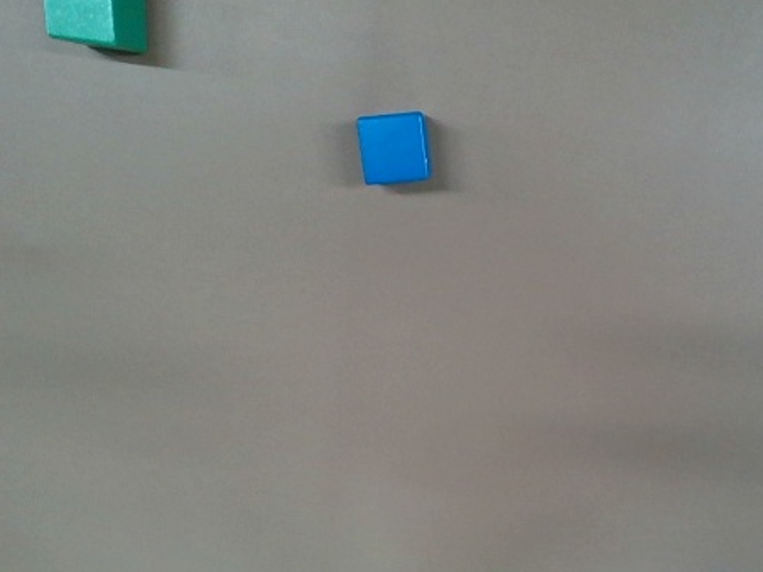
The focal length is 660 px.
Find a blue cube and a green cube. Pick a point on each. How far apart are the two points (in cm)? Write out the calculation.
Blue cube: at (392, 137), depth ≈ 48.4 cm
Green cube: at (97, 5), depth ≈ 45.7 cm
Offset across the image ≈ 22.3 cm
Depth offset = 48.4 - 45.7 = 2.7 cm
Straight-line distance = √(offset across the image² + depth offset²) = √(22.3² + 2.7²) = 22.5 cm
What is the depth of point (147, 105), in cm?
52.5
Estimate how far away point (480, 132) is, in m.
0.535
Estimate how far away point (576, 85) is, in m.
0.524
